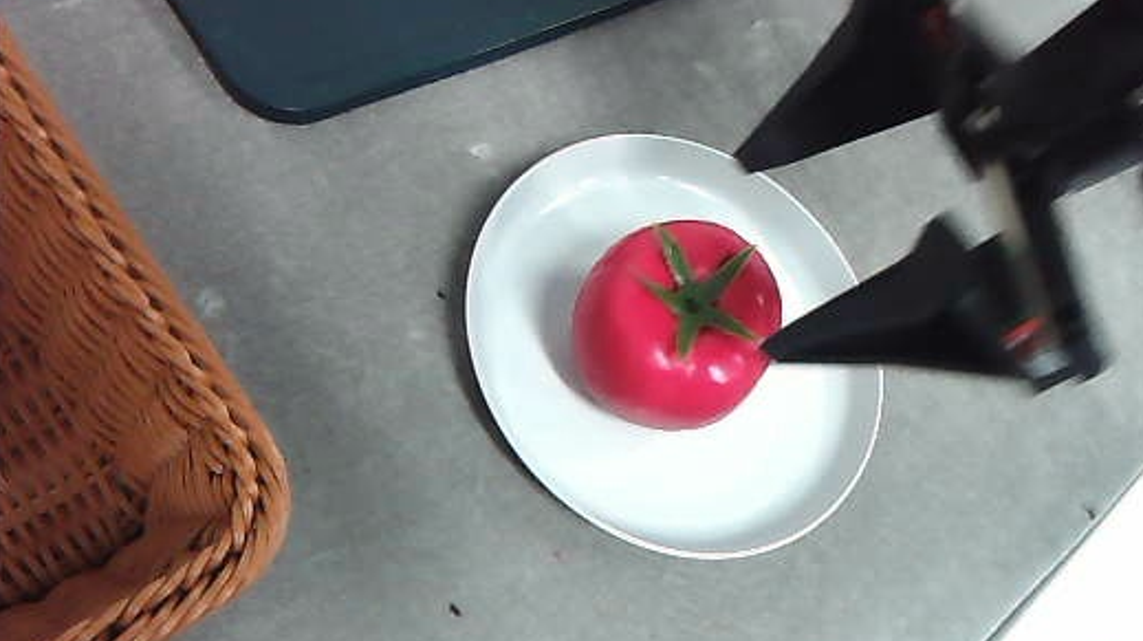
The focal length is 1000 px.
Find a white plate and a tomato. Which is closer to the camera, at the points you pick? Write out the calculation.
White plate: at (738, 485), depth: about 41.9 cm
Tomato: at (677, 316), depth: about 35.9 cm
Depths: 35.9 < 41.9
Closer: tomato
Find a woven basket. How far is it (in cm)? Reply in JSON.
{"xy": [137, 463], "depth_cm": 30.7}
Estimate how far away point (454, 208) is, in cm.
40.2
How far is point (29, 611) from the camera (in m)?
0.290
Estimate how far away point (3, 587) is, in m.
0.296
